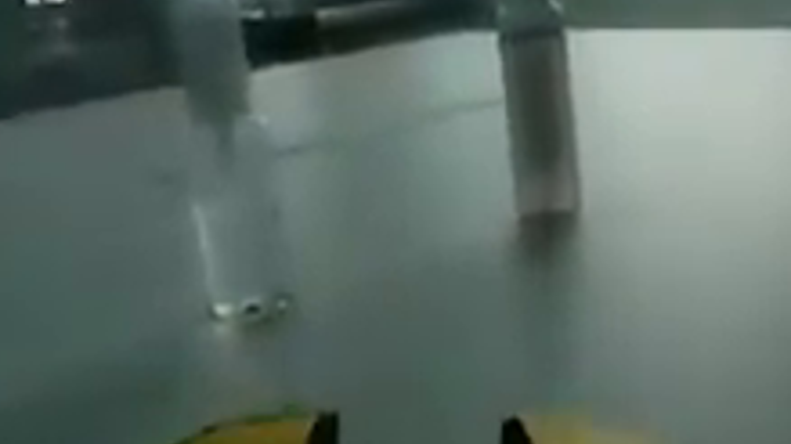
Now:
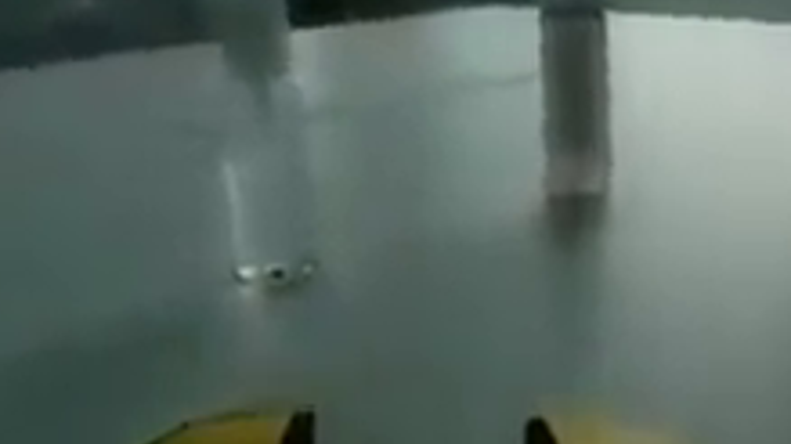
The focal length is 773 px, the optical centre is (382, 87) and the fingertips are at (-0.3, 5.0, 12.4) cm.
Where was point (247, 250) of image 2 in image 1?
[220, 289]
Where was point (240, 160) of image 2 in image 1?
[208, 201]
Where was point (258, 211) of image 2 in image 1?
[229, 250]
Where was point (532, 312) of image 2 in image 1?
[508, 330]
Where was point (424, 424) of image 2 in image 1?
out of view
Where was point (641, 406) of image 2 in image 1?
[617, 411]
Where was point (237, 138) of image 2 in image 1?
[203, 179]
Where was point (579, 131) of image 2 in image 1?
[547, 151]
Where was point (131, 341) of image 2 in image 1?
[109, 384]
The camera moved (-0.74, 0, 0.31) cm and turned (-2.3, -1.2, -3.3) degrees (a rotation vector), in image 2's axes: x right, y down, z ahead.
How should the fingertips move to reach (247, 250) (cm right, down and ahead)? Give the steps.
Match in image 1: (220, 289)
Lens distortion: too large to triangulate
Depth by eye ≈ 27.1 cm
Right of the camera ≈ -4.9 cm
Down from the camera ≈ 5.9 cm
From the fingertips = (right, down, depth) - fingertips = (-4.9, 5.9, 27.1) - (-0.3, 5.0, 12.4) = (-4.6, 0.9, 14.7) cm
Would closing now pinch that exact spot? no
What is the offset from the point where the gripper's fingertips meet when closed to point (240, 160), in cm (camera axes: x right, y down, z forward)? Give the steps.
Match in image 1: (208, 201)
Lens distortion: too large to triangulate
Depth by eye ≈ 26.2 cm
Right of the camera = (x - centre x) * depth / focal length = (240 - 382) * 26.2 / 773 = -4.8 cm
Down from the camera = (y - centre y) * depth / focal length = (160 - 87) * 26.2 / 773 = 2.5 cm
From the fingertips = (right, down, depth) - fingertips = (-4.8, 2.5, 26.2) - (-0.3, 5.0, 12.4) = (-4.5, -2.5, 13.8) cm
Would closing now pinch that exact spot? no
